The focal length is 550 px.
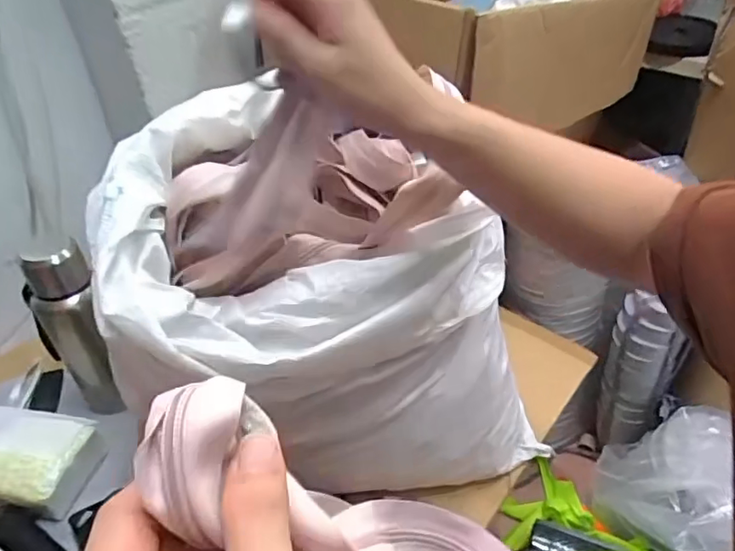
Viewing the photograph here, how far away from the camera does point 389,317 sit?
1.495ft

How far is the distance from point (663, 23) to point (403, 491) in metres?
1.170

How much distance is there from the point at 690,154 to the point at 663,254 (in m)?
0.781

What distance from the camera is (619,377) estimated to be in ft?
3.480

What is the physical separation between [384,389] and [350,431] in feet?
0.194

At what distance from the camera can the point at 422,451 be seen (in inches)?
23.59

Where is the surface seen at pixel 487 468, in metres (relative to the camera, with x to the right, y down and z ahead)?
(0.146, 0.235, 0.654)

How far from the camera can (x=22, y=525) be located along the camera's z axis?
63.1 centimetres

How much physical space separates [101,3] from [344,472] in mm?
718

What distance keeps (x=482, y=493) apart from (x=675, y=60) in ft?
3.238

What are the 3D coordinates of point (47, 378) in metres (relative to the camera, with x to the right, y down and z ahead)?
(-0.460, 0.150, 0.831)

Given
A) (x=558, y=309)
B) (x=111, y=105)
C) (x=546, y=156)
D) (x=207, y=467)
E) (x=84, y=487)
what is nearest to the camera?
(x=207, y=467)

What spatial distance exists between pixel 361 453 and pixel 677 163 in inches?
32.93

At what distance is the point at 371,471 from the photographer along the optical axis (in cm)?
59.5

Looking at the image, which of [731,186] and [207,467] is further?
[731,186]

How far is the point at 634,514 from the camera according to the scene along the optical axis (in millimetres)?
822

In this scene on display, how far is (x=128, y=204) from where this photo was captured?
45.4 centimetres

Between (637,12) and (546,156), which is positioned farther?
(637,12)

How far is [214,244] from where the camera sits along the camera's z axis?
437 mm

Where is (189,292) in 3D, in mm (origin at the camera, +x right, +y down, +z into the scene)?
(-141, 13, 449)

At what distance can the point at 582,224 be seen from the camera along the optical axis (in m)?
0.404

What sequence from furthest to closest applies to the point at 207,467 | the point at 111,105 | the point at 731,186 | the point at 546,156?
the point at 111,105 → the point at 546,156 → the point at 731,186 → the point at 207,467

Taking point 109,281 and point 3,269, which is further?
point 3,269
